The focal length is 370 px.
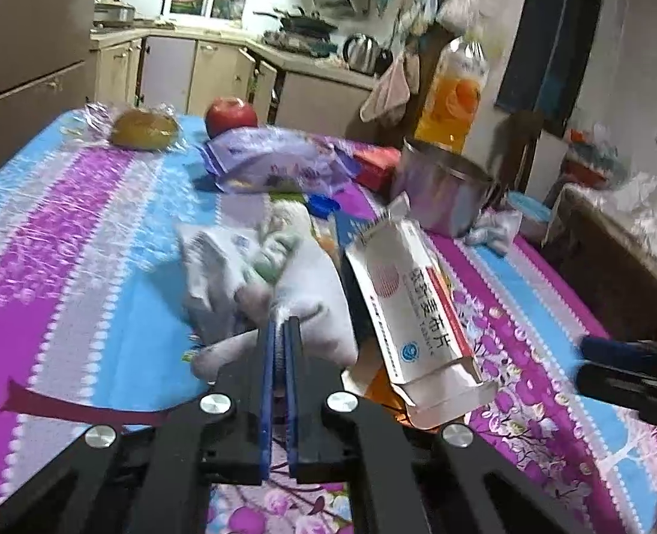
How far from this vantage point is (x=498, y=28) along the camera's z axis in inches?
49.74

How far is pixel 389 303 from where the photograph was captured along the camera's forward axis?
0.220 metres

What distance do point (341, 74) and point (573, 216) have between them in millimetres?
1145

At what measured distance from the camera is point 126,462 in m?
0.060

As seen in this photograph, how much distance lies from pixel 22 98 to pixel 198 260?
2.306ft

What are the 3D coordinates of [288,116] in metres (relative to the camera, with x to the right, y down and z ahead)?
(-0.168, -0.676, 1.556)

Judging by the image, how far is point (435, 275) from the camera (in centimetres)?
22.1

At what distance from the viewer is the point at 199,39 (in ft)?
7.642

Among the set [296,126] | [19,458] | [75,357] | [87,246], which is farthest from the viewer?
[296,126]

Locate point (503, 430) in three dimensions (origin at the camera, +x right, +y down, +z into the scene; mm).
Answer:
(136, 125, 238)

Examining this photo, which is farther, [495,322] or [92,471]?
[495,322]

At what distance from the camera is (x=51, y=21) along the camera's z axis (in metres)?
0.512

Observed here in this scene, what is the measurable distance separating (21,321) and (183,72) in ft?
9.528

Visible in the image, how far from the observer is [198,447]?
0.214 ft

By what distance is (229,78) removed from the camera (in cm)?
258.2

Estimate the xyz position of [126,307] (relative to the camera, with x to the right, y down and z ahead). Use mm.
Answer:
(-138, 30, 226)

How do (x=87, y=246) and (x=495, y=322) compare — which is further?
(x=495, y=322)

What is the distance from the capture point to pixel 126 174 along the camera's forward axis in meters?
0.368

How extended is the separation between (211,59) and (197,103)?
0.388m

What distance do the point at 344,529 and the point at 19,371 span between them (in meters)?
0.205

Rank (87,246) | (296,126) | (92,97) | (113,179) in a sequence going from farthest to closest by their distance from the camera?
(296,126) > (92,97) > (113,179) > (87,246)

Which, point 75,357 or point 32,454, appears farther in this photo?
point 75,357

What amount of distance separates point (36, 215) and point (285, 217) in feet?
0.789
